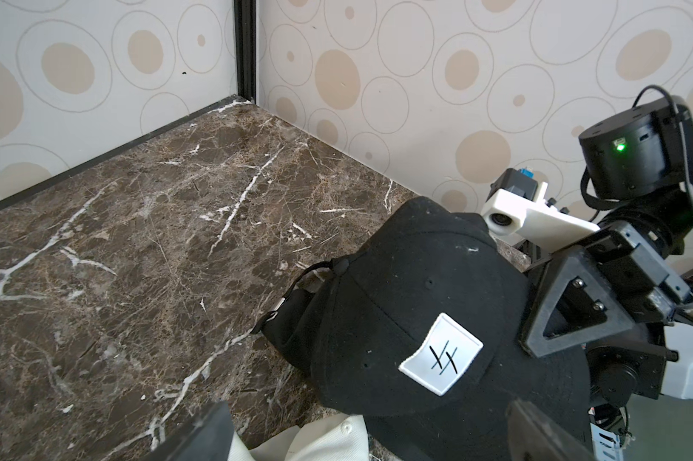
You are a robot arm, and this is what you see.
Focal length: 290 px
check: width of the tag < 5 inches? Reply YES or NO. YES
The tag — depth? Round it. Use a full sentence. Relative to the camera, the tag sits at a depth of 8 inches.
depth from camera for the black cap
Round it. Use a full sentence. The image puts the black cap at a depth of 8 inches.
